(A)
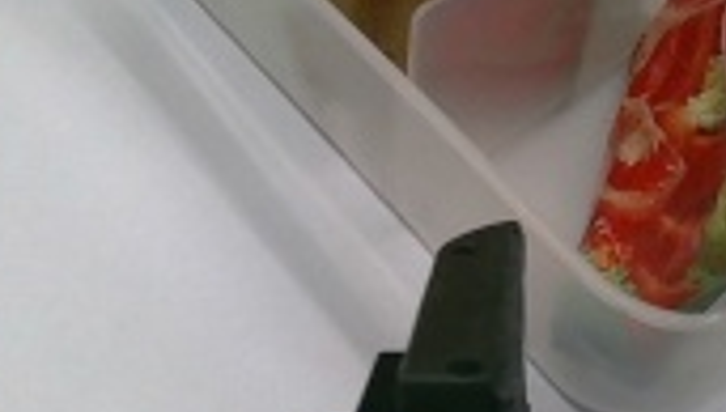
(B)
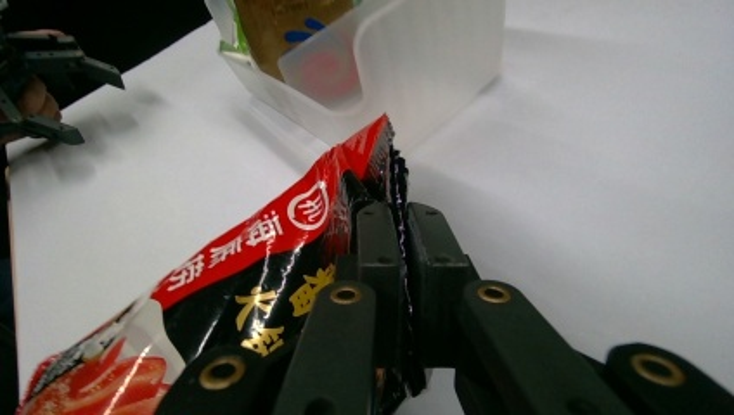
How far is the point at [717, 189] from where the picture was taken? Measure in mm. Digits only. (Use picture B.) 166
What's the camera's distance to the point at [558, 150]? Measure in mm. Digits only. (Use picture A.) 247
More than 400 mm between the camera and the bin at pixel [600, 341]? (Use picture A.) No
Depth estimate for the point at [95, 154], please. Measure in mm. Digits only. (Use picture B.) 390
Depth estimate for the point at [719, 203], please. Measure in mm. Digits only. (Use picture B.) 162
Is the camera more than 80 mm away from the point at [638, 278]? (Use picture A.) Yes
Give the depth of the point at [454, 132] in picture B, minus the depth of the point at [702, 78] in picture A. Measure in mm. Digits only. 69
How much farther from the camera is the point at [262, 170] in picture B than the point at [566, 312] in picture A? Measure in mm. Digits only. 109
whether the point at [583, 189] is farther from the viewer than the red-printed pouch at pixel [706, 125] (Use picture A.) Yes
